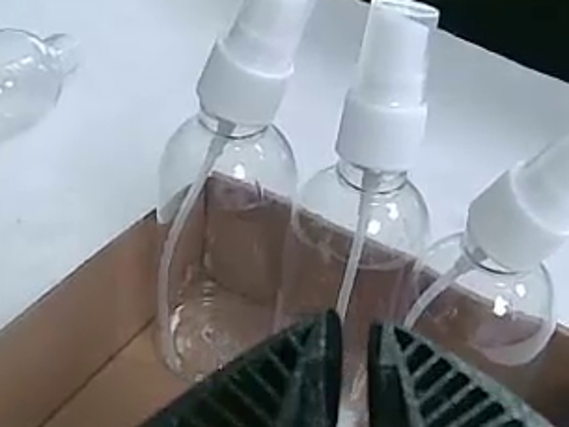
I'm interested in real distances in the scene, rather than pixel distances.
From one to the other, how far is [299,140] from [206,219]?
15.7 cm

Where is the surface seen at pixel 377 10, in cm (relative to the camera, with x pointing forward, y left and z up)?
(20.8, -2.3, 5.1)

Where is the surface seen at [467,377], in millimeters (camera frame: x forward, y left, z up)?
(116, -25, -23)

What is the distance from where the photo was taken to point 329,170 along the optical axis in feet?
0.786

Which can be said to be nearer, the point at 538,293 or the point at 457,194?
the point at 538,293

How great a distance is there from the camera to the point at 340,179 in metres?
0.234

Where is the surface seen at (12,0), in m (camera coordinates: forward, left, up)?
(0.484, 0.147, 0.116)

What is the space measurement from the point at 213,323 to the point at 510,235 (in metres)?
0.131

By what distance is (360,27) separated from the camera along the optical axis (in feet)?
1.633

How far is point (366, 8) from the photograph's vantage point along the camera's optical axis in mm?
517

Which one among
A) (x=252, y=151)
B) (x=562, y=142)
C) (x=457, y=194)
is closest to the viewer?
(x=562, y=142)

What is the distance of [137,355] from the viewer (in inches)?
11.91

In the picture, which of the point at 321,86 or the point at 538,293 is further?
the point at 321,86

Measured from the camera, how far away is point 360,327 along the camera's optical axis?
0.250 meters

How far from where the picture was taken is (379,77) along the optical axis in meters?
0.212

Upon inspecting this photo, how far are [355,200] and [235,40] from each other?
2.11 inches

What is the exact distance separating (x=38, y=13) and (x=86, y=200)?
0.158 meters

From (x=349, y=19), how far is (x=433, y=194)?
0.538 feet

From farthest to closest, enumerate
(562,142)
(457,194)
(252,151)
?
(457,194) → (252,151) → (562,142)

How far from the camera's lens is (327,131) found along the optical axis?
41.7 centimetres

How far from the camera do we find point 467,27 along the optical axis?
634mm

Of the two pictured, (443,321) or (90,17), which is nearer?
(443,321)

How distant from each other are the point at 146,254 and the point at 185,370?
0.043 m
